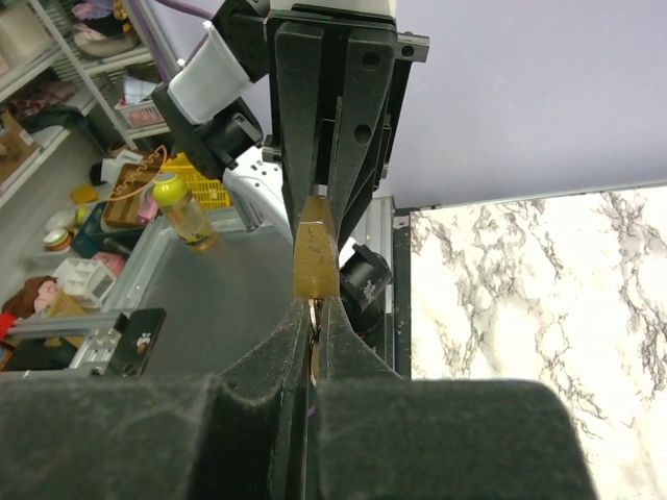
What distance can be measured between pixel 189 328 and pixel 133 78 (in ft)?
6.250

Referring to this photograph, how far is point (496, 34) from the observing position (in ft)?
1.926

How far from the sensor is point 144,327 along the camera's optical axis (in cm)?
74.4

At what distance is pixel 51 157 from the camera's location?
7.375 ft

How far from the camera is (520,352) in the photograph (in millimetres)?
555

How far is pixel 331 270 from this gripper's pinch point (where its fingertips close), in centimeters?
1.4

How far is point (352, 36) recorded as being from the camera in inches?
7.01

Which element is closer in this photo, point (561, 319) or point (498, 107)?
point (561, 319)

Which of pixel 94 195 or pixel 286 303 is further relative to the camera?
pixel 94 195

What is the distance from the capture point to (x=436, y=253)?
0.707 metres

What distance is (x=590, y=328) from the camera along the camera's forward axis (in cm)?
55.3

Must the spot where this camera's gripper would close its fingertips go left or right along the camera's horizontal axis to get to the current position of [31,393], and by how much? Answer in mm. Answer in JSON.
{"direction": "left", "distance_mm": 19}

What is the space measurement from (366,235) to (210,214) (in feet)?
1.273

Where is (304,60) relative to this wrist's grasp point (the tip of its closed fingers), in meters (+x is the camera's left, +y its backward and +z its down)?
(0.008, -0.034, -0.106)

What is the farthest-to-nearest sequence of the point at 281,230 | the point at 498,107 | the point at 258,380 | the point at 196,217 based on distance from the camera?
the point at 196,217
the point at 498,107
the point at 281,230
the point at 258,380

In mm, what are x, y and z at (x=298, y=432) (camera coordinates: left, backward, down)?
(5, -49, 22)

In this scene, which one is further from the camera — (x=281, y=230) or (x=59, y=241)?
(x=59, y=241)

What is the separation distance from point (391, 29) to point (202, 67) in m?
0.268

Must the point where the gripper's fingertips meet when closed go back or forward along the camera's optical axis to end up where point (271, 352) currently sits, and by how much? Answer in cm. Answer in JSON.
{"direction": "back", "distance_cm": 5.6}

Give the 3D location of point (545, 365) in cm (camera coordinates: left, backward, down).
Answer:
(-27.6, -53.6, 14.9)

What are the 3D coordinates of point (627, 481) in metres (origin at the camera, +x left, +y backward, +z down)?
(-0.311, -0.432, 0.245)

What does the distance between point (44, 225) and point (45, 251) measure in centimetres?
21.2

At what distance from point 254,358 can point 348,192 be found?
0.420 ft

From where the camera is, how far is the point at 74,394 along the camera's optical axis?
3.4 centimetres

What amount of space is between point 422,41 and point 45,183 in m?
2.628

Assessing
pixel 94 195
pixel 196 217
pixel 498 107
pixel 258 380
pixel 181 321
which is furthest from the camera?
pixel 94 195

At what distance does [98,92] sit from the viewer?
2112 millimetres
